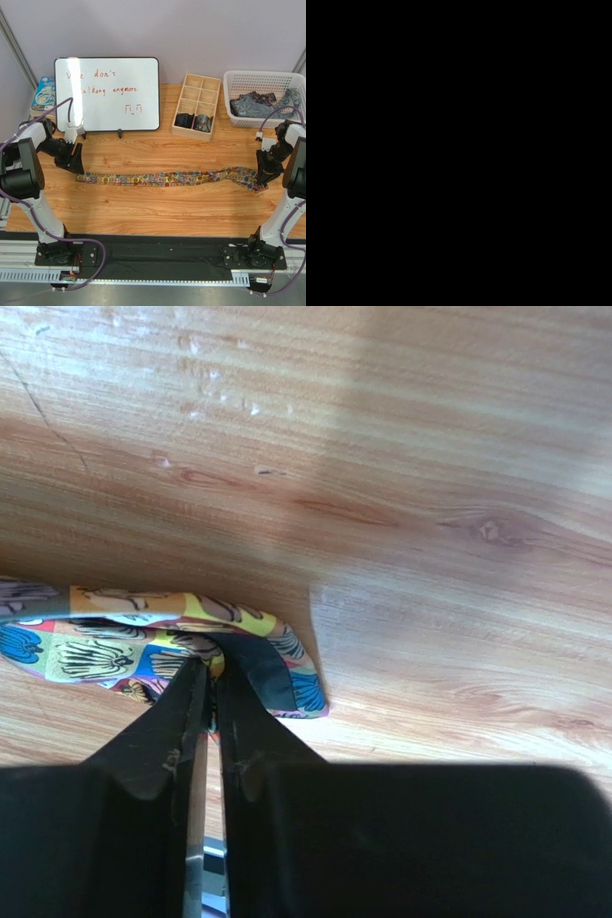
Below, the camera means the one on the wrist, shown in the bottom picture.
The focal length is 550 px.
Input: If I'm looking through this camera, how far away is the spot at pixel (381, 514) in m?
Output: That's 0.101 m.
Input: distance from camera to the spot at pixel (354, 391) in m?
Output: 0.083 m from the camera.
Input: From the spot at pixel (381, 514), how far is the spot at pixel (354, 391) in m?
Output: I get 0.024 m.
Input: What's the spatial distance between the spot at pixel (456, 332) and the spot at pixel (89, 567) in m?
Output: Approximately 0.090 m.
Input: What's the camera's distance to the spot at pixel (311, 359) in m?
Output: It's roughly 0.080 m from the lens.
Input: So how far away from us is the spot at pixel (456, 332) in this picture in m?
Output: About 0.075 m from the camera.
